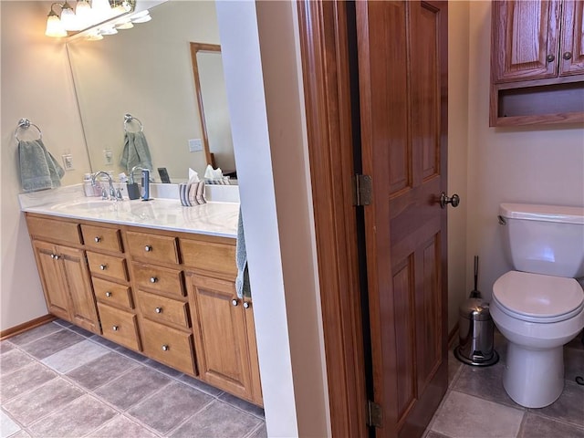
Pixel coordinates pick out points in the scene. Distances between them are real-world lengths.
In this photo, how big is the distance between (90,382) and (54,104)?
6.51ft

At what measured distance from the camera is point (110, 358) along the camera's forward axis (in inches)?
95.4

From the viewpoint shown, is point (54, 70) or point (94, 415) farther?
point (54, 70)

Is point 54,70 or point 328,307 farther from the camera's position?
point 54,70

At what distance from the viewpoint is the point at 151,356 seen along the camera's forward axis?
2.17 metres

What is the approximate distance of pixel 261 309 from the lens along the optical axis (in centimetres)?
111

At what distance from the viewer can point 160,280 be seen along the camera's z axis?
1.93 meters

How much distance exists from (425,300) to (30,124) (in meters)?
2.82

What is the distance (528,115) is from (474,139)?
276mm

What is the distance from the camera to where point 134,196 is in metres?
2.76

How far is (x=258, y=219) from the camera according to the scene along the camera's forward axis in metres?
1.04

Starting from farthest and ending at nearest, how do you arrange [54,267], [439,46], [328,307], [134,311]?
[54,267] → [134,311] → [439,46] → [328,307]

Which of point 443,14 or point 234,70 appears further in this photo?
point 443,14

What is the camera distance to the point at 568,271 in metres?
1.85

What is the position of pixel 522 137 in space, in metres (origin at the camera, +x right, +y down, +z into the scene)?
(1.14, -0.41, 2.01)

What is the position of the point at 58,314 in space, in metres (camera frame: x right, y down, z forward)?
(-1.65, 0.67, 2.87)

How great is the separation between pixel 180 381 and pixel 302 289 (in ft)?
4.44

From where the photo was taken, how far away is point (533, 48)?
5.78 ft

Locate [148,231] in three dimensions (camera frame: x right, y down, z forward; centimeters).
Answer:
(-68, 6, 190)

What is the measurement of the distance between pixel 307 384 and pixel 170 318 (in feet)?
3.32

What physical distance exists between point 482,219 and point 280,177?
5.36ft

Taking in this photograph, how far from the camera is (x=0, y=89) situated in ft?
8.66

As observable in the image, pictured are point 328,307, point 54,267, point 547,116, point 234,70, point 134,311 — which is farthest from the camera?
point 54,267
